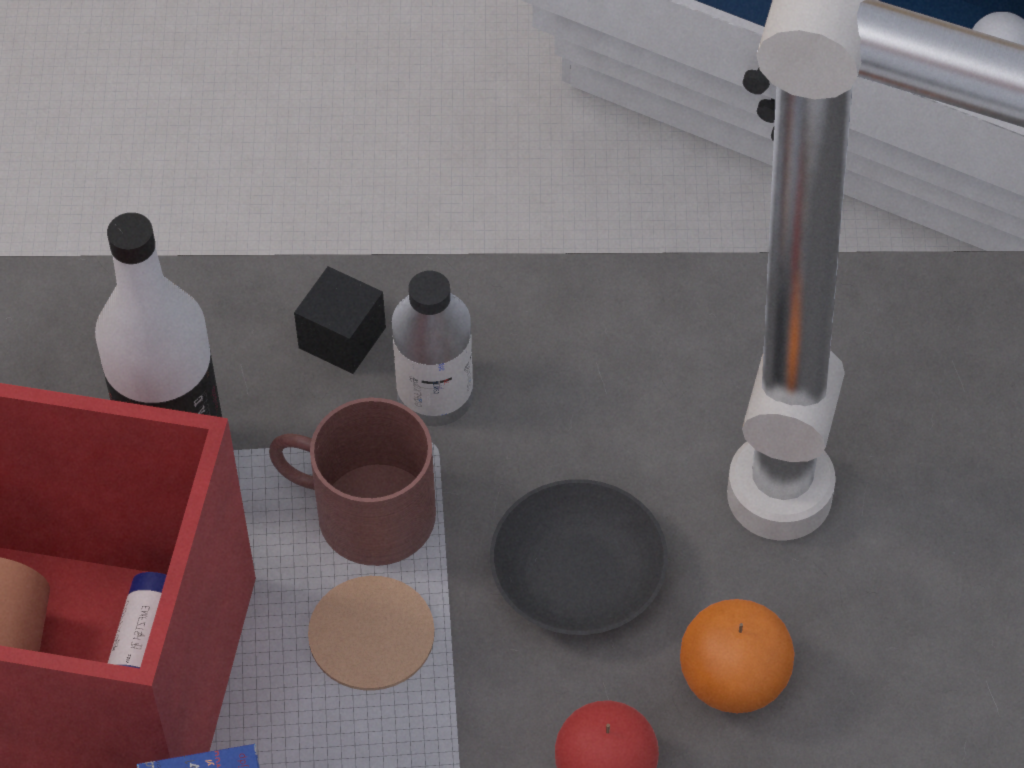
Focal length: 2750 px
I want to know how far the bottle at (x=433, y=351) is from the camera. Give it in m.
1.99 meters
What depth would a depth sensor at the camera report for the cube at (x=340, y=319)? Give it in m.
2.07 meters
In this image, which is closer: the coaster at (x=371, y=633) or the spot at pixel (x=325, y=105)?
the coaster at (x=371, y=633)
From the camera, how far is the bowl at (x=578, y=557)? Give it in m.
2.01 meters
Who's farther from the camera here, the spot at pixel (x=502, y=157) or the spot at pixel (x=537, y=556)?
the spot at pixel (x=502, y=157)
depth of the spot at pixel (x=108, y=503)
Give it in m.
1.93 meters
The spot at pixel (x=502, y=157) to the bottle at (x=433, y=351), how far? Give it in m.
1.19 meters
